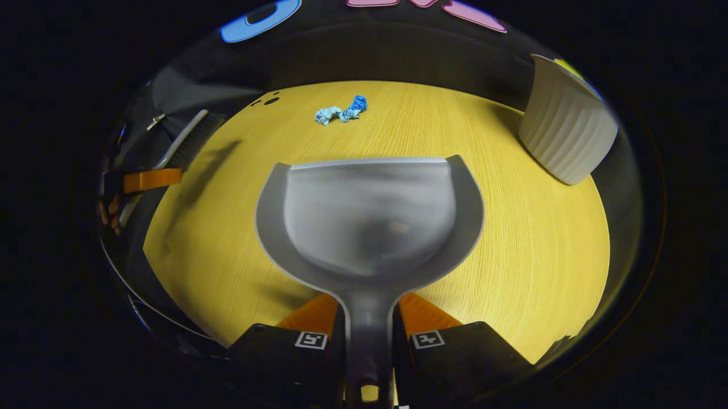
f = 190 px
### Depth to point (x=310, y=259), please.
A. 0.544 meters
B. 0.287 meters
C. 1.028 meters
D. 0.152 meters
D. 0.152 meters

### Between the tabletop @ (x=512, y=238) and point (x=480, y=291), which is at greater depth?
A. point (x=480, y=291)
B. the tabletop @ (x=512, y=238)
B. the tabletop @ (x=512, y=238)

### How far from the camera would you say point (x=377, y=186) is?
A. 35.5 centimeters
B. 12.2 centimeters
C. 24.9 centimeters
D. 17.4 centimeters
D. 17.4 centimeters

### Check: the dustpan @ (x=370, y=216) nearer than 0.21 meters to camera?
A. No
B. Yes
B. Yes

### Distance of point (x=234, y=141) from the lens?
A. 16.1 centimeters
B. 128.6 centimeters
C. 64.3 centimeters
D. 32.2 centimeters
D. 32.2 centimeters

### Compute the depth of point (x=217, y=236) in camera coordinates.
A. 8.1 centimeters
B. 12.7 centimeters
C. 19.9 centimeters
C. 19.9 centimeters

